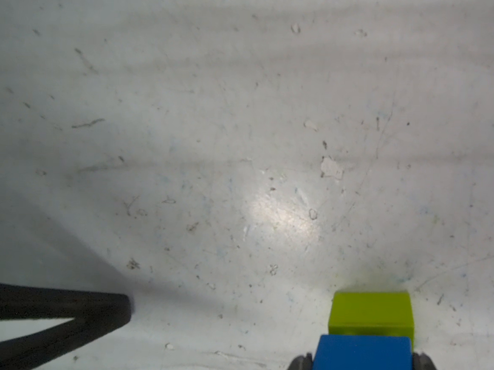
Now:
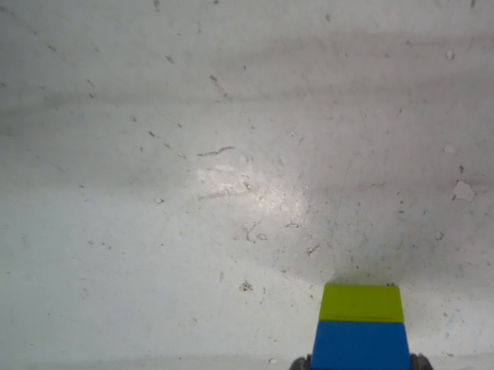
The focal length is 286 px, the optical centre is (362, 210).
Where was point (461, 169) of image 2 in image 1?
[324, 144]
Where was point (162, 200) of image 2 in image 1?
[45, 173]
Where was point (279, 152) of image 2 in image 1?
[147, 125]
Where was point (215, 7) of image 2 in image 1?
out of view
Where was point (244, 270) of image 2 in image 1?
[129, 247]
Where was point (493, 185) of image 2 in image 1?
[359, 162]
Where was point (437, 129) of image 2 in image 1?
[295, 103]
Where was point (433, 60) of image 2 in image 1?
[281, 33]
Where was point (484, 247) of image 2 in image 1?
[361, 228]
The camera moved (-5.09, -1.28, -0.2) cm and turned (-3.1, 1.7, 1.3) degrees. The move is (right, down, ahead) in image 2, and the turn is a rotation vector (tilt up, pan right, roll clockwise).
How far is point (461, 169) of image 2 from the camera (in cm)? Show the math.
Same point in image 1: (324, 144)
Lens distortion: small
With the camera's turn undone = (324, 144) rotated by (3.1, -1.7, -1.3) degrees = (313, 128)
Shift in x = 313 - 461 = -148 px
Pixels from centre = 313 - 362 = -49 px
Depth = (focal length * move right - pixels from centre * move ahead) / shift = (286 * (-5.09) - (-49) * (-0.2)) / (-148) = (-1455.74 - 9.8) / (-148) = -1465.54 / (-148) = 9.9 cm
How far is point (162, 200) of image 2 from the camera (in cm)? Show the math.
Same point in image 1: (45, 173)
Lens distortion: small
With the camera's turn undone = (45, 173) rotated by (3.1, -1.7, -1.3) degrees = (22, 163)
Shift in x = 22 - 162 = -140 px
Pixels from centre = 22 - 362 = -340 px
Depth = (focal length * move right - pixels from centre * move ahead) / shift = (286 * (-5.09) - (-340) * (-0.2)) / (-140) = (-1455.74 - 68) / (-140) = -1523.74 / (-140) = 10.9 cm
